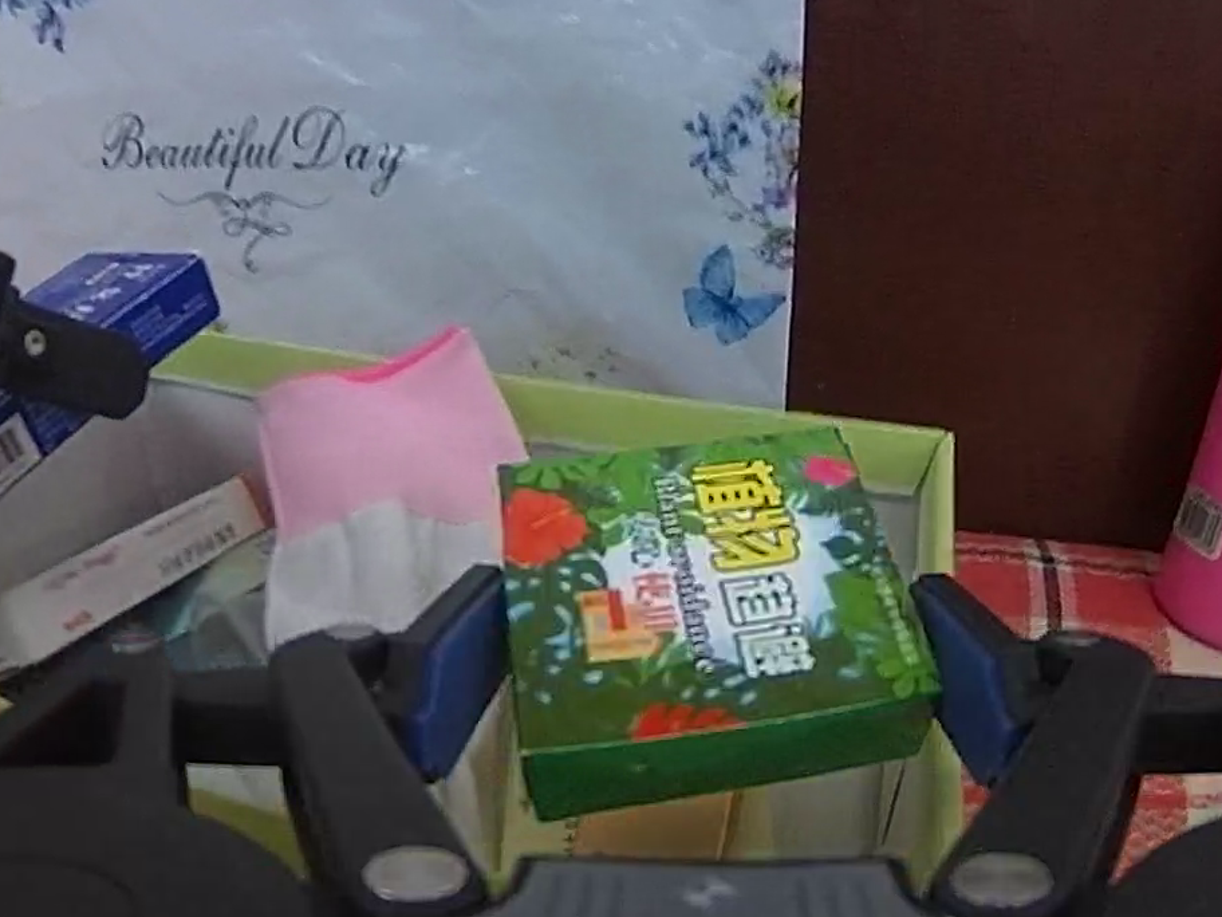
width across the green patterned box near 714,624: 52 millimetres
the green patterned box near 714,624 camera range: 125 millimetres
